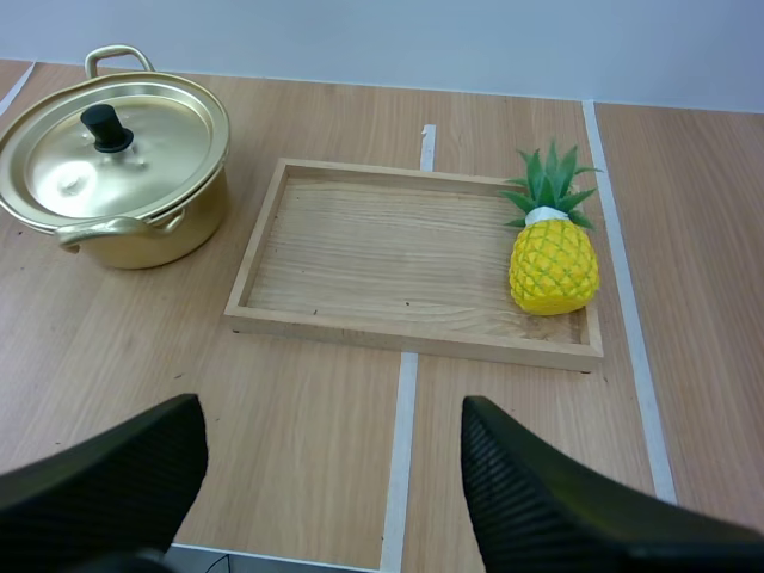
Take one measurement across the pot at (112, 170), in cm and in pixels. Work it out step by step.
Actual span: about 16.8 cm
Edge pixels: (34, 105), (219, 222)
Span in the image = sqrt((219 - 34)^2 + (222 - 105)^2) = 219 px
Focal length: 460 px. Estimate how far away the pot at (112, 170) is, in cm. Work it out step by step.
Depth = focal length * actual span / span in the image = 460 * 16.8 / 219 = 35.3 cm
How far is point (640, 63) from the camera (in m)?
0.45
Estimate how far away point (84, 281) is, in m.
0.37
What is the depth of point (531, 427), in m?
0.30
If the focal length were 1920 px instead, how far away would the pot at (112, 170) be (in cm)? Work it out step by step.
Depth = focal length * actual span / span in the image = 1920 * 16.8 / 219 = 147.3 cm
